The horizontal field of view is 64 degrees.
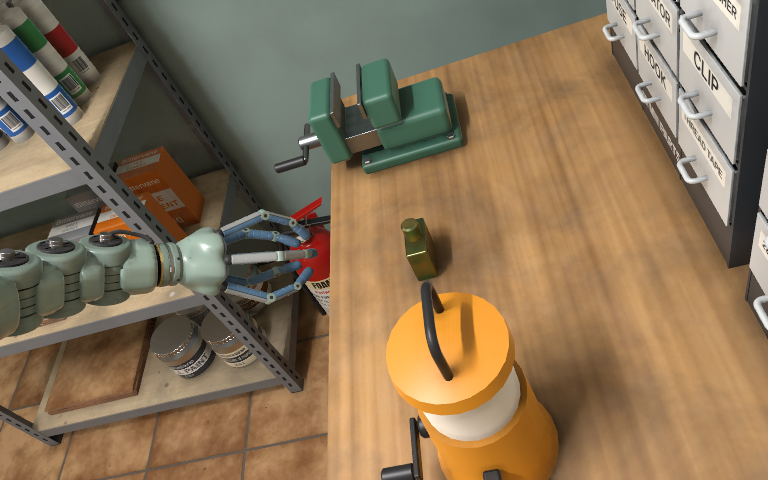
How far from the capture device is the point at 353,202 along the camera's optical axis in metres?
0.941

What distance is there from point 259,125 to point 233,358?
665mm

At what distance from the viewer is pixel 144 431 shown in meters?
1.928

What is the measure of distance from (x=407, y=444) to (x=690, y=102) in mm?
467

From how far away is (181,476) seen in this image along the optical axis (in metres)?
1.780

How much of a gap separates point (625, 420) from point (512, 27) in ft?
3.650

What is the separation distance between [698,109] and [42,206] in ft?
5.926

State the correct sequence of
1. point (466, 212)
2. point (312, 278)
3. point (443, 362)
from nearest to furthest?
point (443, 362)
point (466, 212)
point (312, 278)

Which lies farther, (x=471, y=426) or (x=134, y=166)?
(x=134, y=166)

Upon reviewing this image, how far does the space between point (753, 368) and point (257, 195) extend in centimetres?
147.4

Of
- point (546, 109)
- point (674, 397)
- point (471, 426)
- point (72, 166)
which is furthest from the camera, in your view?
point (72, 166)

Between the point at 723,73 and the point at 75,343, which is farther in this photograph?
the point at 75,343

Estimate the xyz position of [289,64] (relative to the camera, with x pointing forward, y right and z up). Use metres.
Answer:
(1.527, -0.233, 0.432)

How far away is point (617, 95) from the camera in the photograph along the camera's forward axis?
2.941 feet

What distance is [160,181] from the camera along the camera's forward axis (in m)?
1.518

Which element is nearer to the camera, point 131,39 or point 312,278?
point 131,39

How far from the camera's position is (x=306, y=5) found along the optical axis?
4.645 ft

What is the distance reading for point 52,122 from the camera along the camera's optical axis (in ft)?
3.559

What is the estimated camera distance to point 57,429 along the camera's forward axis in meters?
1.938

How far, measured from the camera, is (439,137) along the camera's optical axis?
939mm

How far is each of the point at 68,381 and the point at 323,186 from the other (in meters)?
1.045

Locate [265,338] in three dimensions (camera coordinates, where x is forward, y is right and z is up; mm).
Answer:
(1673, -320, -266)

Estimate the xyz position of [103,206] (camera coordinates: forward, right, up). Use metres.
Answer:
(1.464, -0.662, 0.079)
